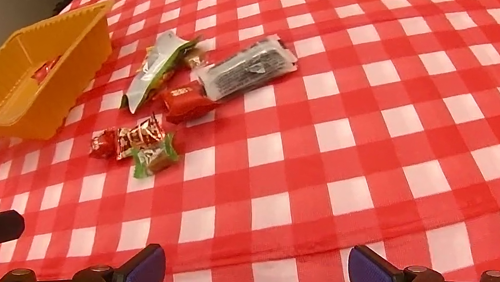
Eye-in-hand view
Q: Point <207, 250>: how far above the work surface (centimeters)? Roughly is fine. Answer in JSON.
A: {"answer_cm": 0}
